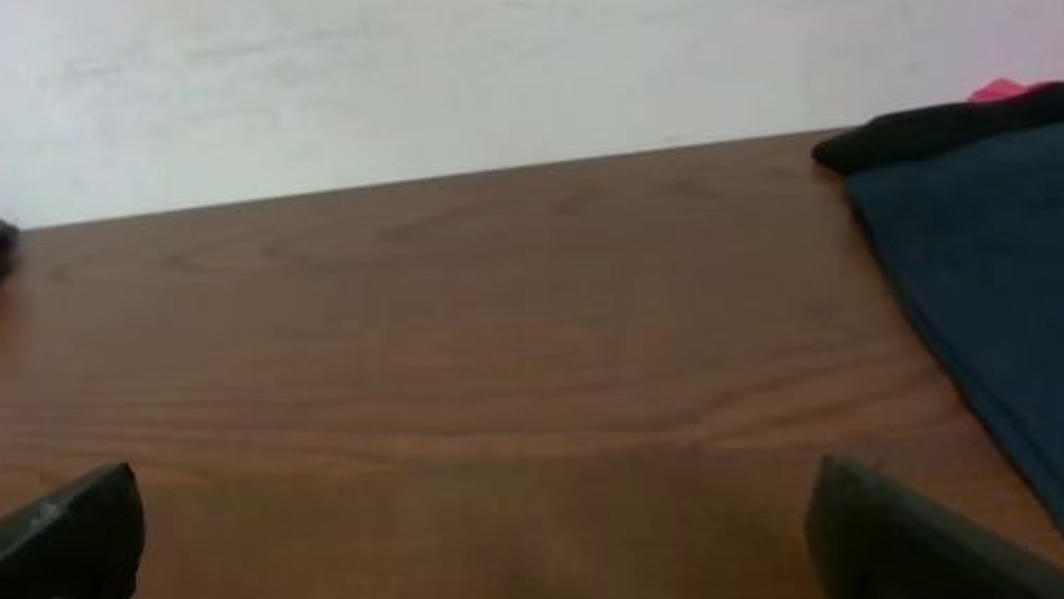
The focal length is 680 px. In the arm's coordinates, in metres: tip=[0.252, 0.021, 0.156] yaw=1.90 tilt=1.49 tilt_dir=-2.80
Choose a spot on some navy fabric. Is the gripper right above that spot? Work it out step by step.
Navy fabric: at (1004, 225)
Going straight down, the gripper lands: below the image
Error right in the image ≈ 0.273 m
Error up in the image ≈ 0.273 m
Image right, in the arm's axes = (cos(yaw), sin(yaw)) = (cos(1.90), sin(1.90)) = (-0.323, 0.946)
Image up, in the arm's axes = (-sin(yaw), cos(yaw)) = (-0.946, -0.323)
Move = error right * image right + error up * image up = 0.273 * (-0.323, 0.946) + 0.273 * (-0.946, -0.323) = (-0.346, 0.170) m
Goal = tip + move = (0.252, 0.021) + (-0.346, 0.170) = (-0.094, 0.191) m
Length of the move = sqrt((-0.346)^2 + 0.170^2) = 0.386 m
Lined up (within 0.02 m)? 0.386 >= 0.02, so no
